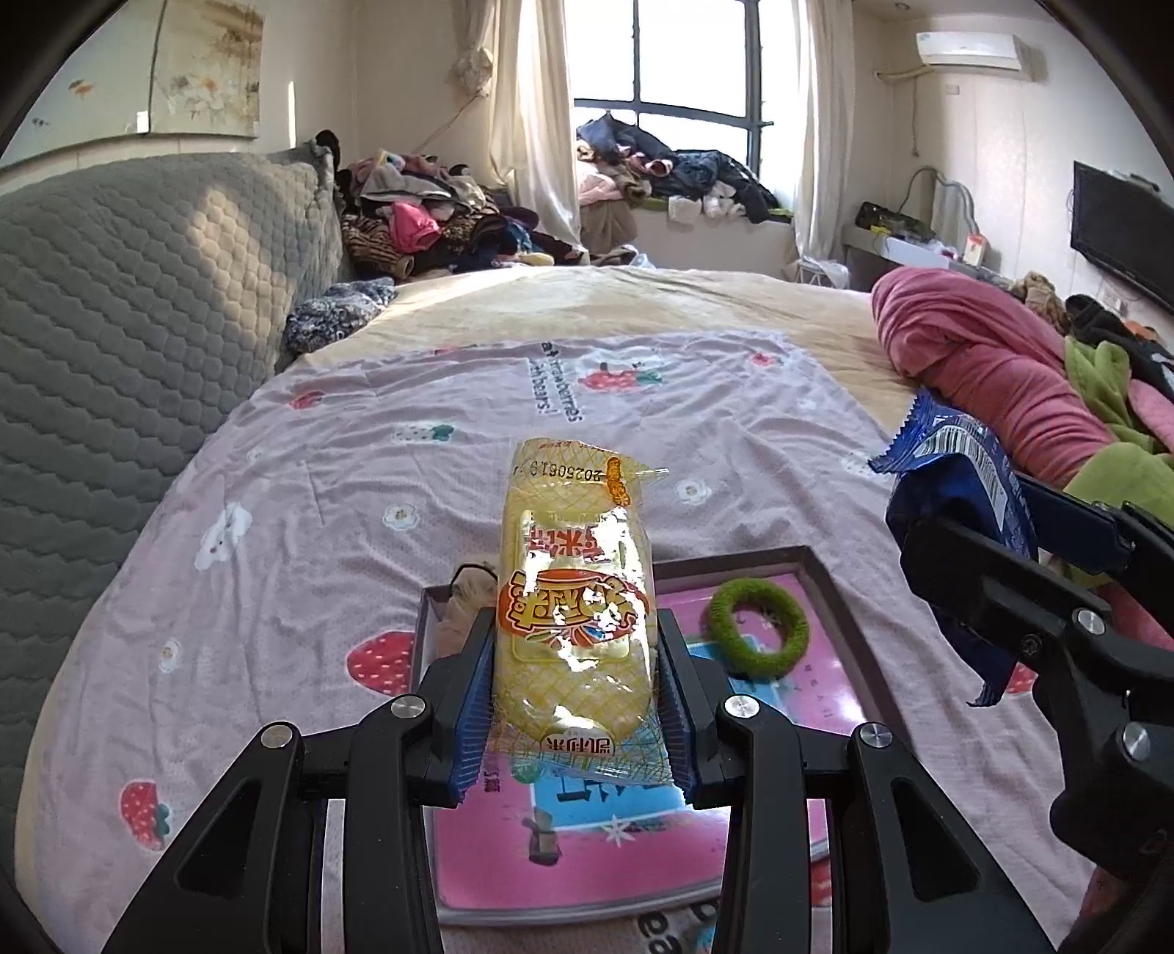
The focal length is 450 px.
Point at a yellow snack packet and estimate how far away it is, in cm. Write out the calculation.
Location: (577, 604)
Edge pixels: (498, 605), (654, 614)
Size in pixels = √((654 − 498)² + (614 − 605)²) = 156 px
True size ≈ 3.8 cm
Distance = focal length × true size / size in pixels = 450 × 3.8 / 156 = 11.0 cm
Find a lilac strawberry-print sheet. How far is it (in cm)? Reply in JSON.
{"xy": [266, 594], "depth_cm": 32.4}
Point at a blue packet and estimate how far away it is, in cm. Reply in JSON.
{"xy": [952, 465], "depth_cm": 7.1}
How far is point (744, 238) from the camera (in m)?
2.284
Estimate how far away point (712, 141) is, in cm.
235.7
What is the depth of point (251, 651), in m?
0.281
